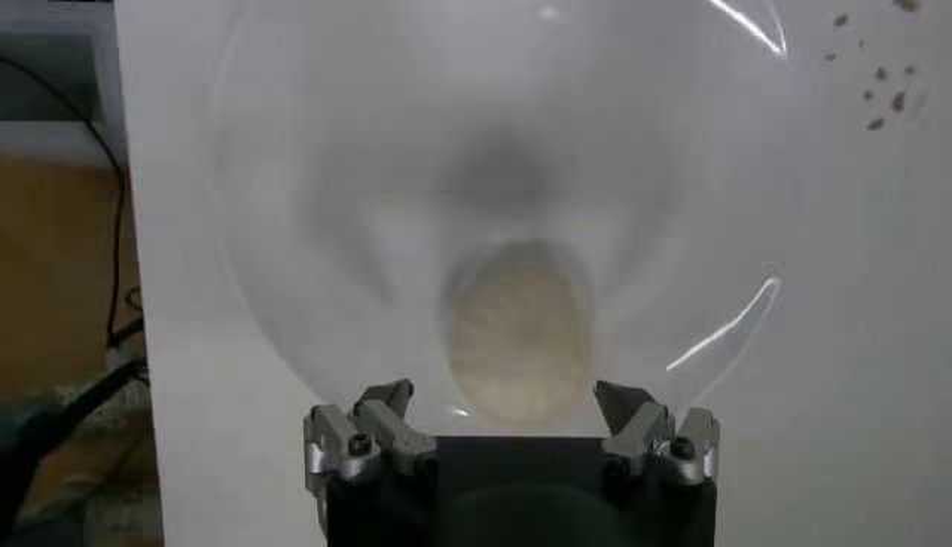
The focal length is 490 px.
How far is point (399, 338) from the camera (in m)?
0.281
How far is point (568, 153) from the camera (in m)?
0.277
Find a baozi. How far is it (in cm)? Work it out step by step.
Pixel: (521, 332)
Edges: (514, 242), (523, 426)
Size in pixels = √((523 − 514)² + (426 − 242)²) = 184 px
True size ≈ 10.9 cm
Distance from the camera = focal length × true size ÷ size in pixels = 490 × 10.9 ÷ 184 = 29.0 cm
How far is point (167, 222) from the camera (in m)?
0.269
